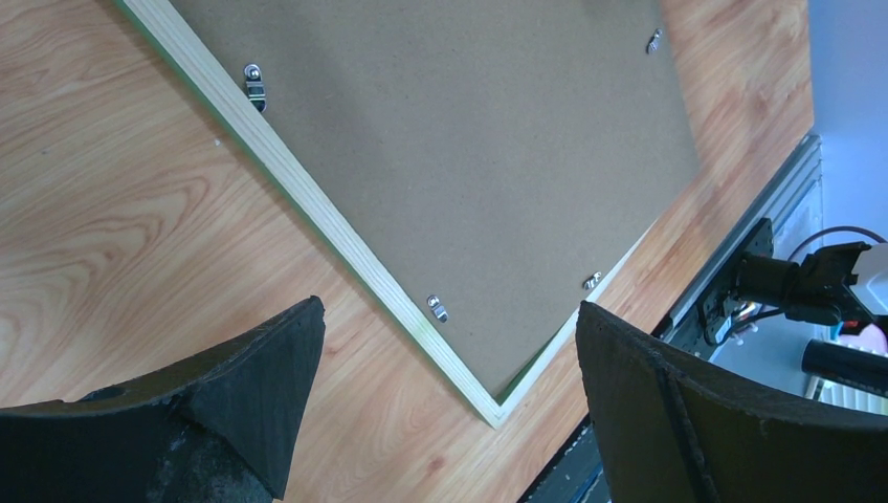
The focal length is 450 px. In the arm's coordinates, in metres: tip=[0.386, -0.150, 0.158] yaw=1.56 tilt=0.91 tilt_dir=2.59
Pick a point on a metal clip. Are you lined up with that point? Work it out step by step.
Metal clip: pixel (253, 88)
Where the gripper would land if lowered straight down: (311, 251)
Offset right in the picture ≈ -0.031 m
Offset up in the picture ≈ 0.088 m
Picture right, in the arm's axes = (cos(yaw), sin(yaw)) = (cos(1.56), sin(1.56)) = (0.011, 1.000)
Picture up, in the arm's axes = (-sin(yaw), cos(yaw)) = (-1.000, 0.011)
Move = offset right × picture right + offset up × picture up = -0.031 × (0.011, 1.000) + 0.088 × (-1.000, 0.011) = (-0.088, -0.030) m
Target = tip + move = (0.386, -0.150) + (-0.088, -0.030) = (0.298, -0.180) m
Length of the move = √((-0.088)² + (-0.030)²) = 0.093 m
Lined up (within 0.02 m)? 0.093 ≥ 0.02, so no
